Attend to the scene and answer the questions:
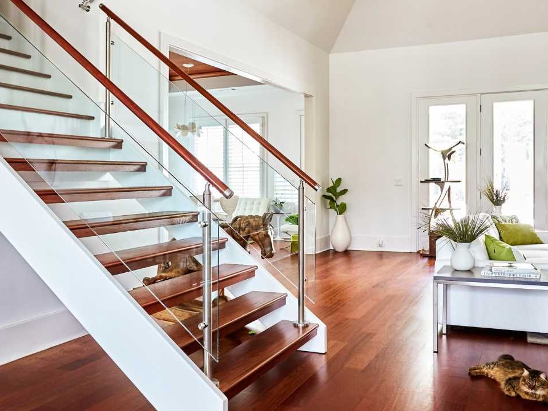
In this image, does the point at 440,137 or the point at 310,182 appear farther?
the point at 440,137

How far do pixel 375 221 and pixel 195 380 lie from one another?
592 centimetres

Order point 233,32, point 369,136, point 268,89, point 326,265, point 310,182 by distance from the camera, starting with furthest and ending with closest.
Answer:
1. point 268,89
2. point 369,136
3. point 326,265
4. point 233,32
5. point 310,182

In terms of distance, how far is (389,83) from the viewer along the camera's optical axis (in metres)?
7.76

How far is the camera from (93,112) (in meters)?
2.95

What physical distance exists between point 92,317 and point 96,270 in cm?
23

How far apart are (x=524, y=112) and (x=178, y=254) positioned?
6171mm

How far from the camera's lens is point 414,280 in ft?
18.0

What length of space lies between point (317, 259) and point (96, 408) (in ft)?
15.8

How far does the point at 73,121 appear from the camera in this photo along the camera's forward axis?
2.96m

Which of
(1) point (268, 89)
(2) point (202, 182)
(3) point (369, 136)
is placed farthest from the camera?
(1) point (268, 89)

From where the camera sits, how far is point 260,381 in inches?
112

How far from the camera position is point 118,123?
3197 mm

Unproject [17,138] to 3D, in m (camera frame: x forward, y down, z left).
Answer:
(2.75, -0.34, 1.29)

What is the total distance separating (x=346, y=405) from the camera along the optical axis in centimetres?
250

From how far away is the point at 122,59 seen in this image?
377 centimetres

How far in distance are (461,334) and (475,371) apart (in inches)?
31.4

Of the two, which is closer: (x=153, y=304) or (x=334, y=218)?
(x=153, y=304)

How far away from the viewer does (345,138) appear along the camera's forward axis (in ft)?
26.5

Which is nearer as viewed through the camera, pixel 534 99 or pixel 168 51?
pixel 168 51

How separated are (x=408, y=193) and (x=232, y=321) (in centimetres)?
541

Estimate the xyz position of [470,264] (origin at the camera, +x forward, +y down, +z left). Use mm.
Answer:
(3391, 383, -1282)

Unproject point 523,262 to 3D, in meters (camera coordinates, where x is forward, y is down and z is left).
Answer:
(3.33, 0.37, -1.61)
